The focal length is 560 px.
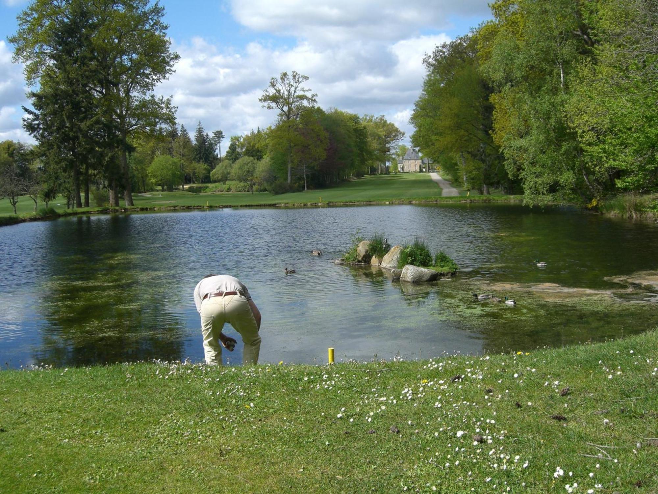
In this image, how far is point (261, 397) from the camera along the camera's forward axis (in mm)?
7875

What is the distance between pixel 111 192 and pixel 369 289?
174 feet

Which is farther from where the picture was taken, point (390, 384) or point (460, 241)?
point (460, 241)

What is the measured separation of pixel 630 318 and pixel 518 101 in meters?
30.3

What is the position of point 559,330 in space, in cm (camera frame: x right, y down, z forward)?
(568, 206, 1391)

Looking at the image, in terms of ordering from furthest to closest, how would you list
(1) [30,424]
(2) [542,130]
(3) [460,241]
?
(2) [542,130] → (3) [460,241] → (1) [30,424]

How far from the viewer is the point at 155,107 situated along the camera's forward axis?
63844 mm

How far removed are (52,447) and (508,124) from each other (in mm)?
46142

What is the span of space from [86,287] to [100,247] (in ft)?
42.1

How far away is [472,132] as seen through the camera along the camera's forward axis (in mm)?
61562

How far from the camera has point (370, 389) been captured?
318 inches

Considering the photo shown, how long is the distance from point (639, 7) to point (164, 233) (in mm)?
32912

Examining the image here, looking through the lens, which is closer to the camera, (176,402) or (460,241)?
(176,402)

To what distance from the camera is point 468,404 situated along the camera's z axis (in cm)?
711

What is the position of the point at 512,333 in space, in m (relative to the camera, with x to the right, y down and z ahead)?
(4.52, 2.14, 13.91)

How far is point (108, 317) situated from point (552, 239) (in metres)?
23.3

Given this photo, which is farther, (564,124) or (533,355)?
(564,124)

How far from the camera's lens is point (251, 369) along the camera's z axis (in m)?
9.30

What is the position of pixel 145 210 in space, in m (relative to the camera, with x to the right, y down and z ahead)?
(-21.53, -4.22, 66.12)

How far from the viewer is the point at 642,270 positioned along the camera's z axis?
2112cm

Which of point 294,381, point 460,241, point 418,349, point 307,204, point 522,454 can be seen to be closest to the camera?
point 522,454

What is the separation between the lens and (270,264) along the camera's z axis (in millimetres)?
27297

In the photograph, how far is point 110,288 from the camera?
72.2ft
